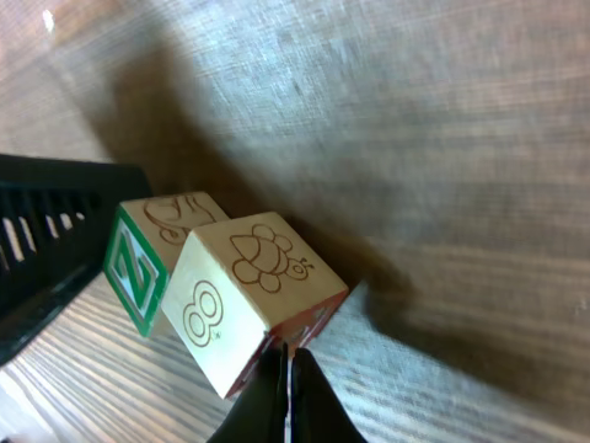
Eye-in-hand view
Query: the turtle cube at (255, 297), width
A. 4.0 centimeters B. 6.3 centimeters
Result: A
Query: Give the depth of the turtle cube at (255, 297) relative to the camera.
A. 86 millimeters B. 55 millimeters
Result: A
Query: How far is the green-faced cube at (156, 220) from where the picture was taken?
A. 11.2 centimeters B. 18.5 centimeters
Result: A
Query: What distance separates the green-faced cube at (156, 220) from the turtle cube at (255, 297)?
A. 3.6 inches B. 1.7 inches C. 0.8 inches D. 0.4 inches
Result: B
